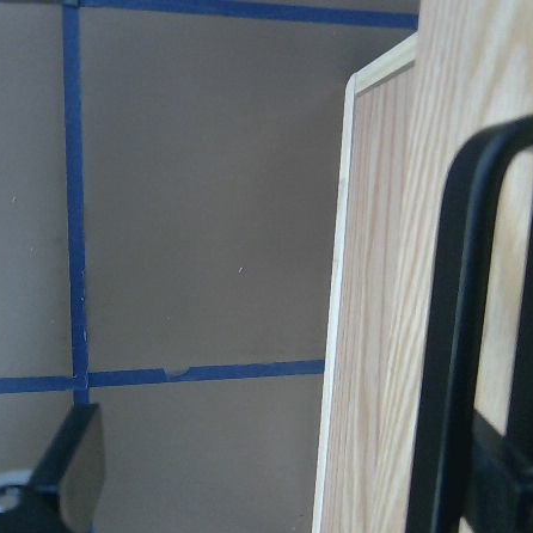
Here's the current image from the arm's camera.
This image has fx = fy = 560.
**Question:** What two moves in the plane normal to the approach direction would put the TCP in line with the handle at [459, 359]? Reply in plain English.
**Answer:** 3.9cm to the right and 3.0cm up to line up with the handle at [459, 359].

